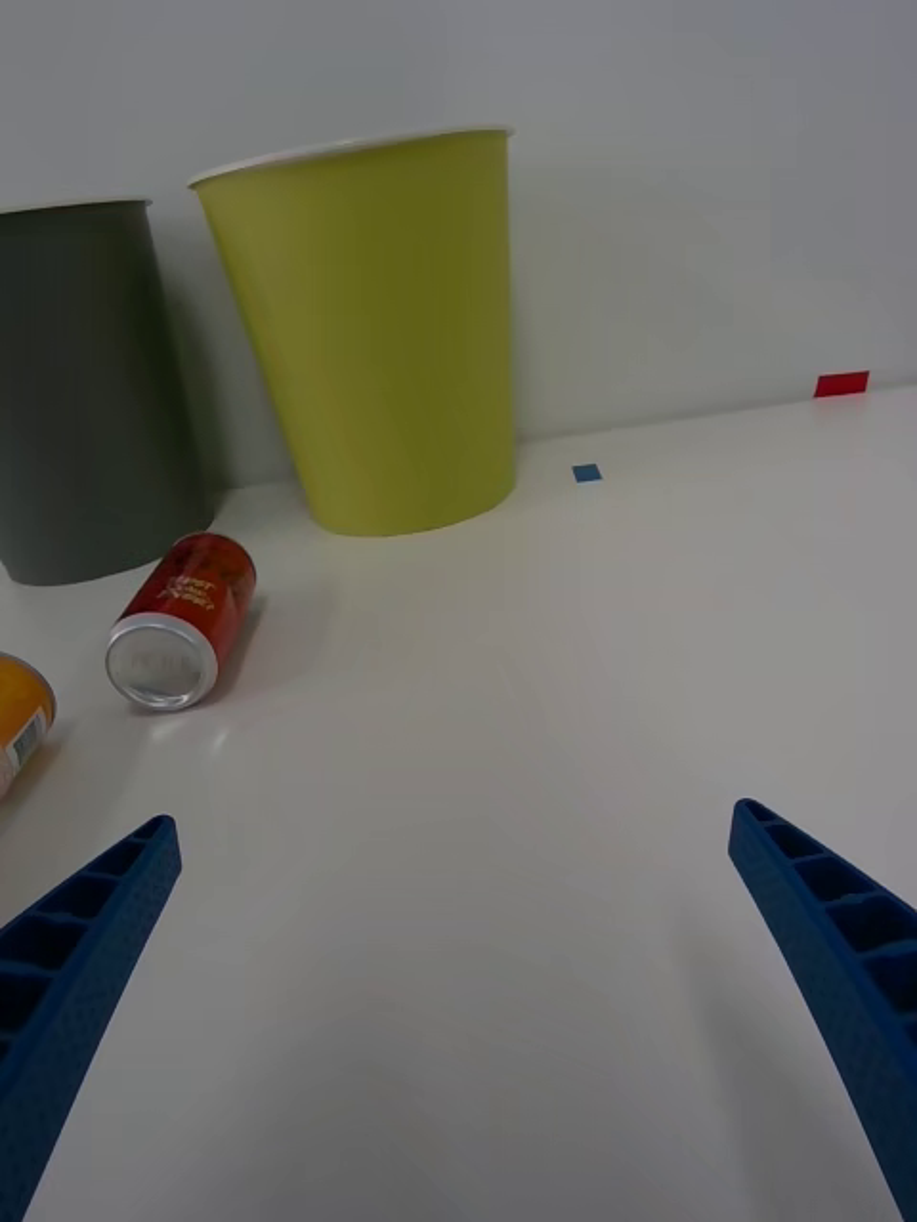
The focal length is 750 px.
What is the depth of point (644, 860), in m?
0.238
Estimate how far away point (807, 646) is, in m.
0.327
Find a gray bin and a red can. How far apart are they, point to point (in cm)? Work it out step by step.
Gray bin: pixel (96, 447), depth ≈ 49.1 cm
Red can: pixel (180, 631), depth ≈ 33.4 cm
Gap across the image ≈ 16.3 cm
Depth gap = 49.1 − 33.4 = 15.7 cm
Distance = √(gap across the image² + depth gap²) = √(16.3² + 15.7²) = 22.6 cm
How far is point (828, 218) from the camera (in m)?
0.582
